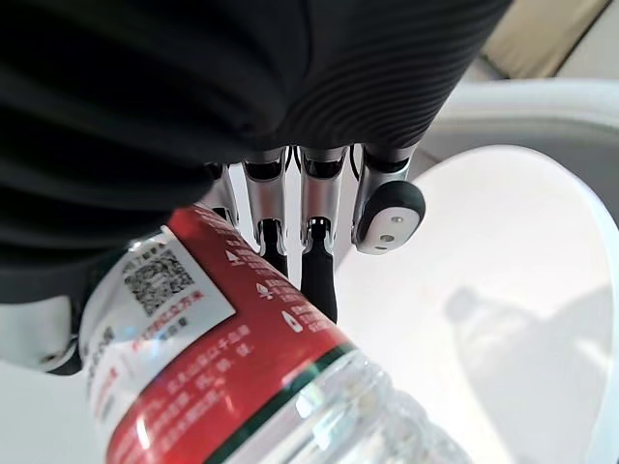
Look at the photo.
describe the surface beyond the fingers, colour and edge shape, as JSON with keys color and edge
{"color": "white", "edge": "curved"}
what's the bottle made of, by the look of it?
It looks like clear plastic.
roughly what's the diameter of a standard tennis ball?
About 6.7 cm
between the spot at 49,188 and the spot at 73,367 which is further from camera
Farther: the spot at 73,367
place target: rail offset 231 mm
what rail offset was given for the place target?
231 mm
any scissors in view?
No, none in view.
